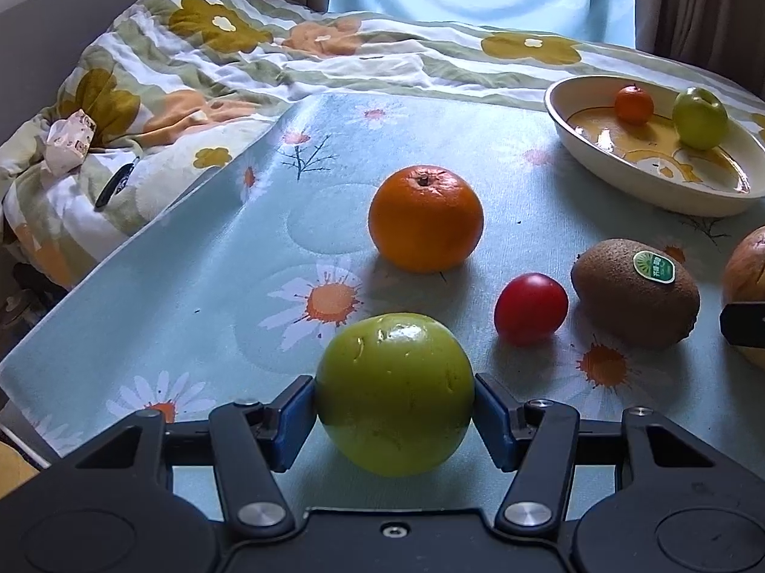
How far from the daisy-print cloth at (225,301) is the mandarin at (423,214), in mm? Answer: approximately 109 mm
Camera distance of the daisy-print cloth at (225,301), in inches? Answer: approximately 8.7 in
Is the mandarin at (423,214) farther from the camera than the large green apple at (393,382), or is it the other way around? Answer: the mandarin
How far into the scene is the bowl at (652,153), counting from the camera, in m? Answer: approximately 0.298 m
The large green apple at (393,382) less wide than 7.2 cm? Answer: yes
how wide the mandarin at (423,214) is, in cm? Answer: approximately 5.5 cm
